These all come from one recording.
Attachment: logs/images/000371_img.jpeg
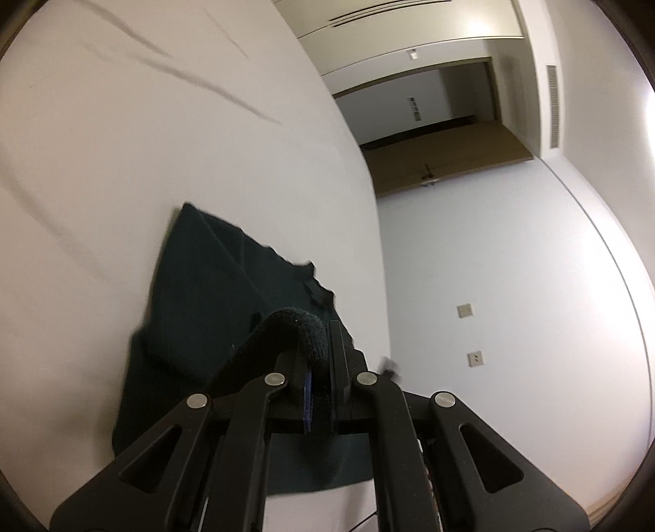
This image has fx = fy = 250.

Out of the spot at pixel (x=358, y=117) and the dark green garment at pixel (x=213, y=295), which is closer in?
The dark green garment at pixel (x=213, y=295)
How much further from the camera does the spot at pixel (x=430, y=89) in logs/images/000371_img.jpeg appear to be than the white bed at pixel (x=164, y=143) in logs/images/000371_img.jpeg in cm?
Approx. 248 centimeters
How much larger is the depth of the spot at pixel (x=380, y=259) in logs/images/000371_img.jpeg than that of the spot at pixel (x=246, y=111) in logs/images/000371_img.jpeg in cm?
Approx. 68 centimeters
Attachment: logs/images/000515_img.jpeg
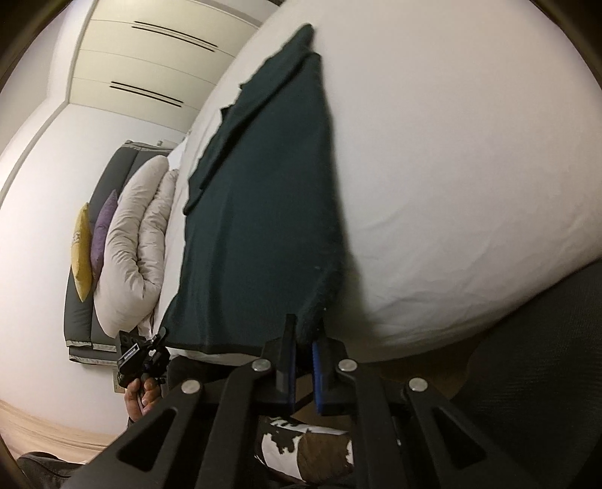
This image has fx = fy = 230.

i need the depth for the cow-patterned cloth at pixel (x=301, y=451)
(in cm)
Approx. 21 centimeters
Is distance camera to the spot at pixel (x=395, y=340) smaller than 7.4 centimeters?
No
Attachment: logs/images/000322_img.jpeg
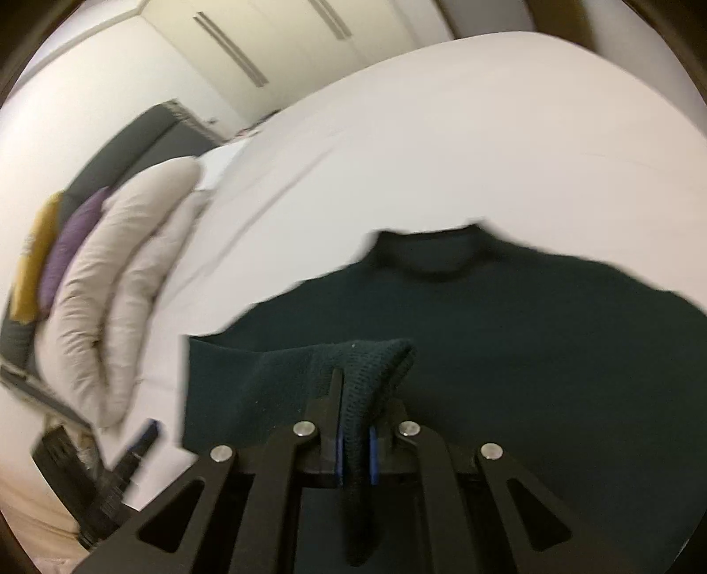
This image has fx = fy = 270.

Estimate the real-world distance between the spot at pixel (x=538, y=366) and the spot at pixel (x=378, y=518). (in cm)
Approx. 13 centimeters
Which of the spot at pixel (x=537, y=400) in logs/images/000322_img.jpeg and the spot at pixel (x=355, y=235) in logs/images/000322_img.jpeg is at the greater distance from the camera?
The spot at pixel (x=355, y=235) in logs/images/000322_img.jpeg
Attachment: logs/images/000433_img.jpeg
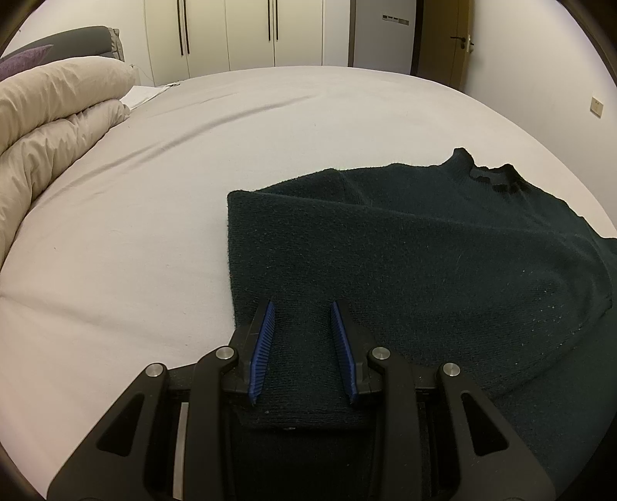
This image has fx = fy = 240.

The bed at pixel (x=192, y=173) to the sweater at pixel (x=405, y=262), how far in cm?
Approx. 21 centimeters
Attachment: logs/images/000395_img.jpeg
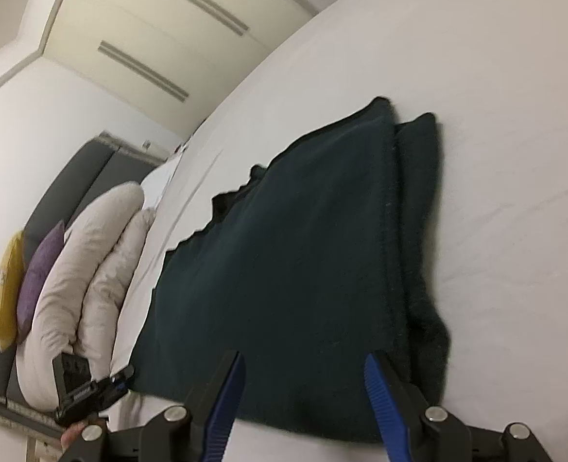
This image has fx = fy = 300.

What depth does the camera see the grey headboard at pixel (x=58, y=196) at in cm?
Approx. 153 centimeters
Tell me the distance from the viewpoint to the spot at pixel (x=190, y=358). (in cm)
Approx. 25 centimeters
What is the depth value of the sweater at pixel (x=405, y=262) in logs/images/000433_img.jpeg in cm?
Approx. 13 centimeters
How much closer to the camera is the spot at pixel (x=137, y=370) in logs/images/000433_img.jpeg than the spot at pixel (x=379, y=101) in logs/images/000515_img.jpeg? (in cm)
3 centimeters
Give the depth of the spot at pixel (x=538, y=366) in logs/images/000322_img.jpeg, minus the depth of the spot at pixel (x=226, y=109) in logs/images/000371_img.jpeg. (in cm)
-21 centimeters
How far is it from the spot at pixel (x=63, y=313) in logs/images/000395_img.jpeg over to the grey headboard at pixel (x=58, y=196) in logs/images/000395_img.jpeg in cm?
Approx. 126 centimeters
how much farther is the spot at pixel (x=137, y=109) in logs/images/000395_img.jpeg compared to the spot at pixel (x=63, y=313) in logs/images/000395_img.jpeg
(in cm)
Approx. 174 centimeters
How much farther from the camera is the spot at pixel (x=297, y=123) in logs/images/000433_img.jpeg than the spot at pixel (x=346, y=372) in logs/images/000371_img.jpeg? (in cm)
21 centimeters
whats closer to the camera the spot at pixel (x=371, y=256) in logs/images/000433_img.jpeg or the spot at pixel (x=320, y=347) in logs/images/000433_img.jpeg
The spot at pixel (x=320, y=347) in logs/images/000433_img.jpeg
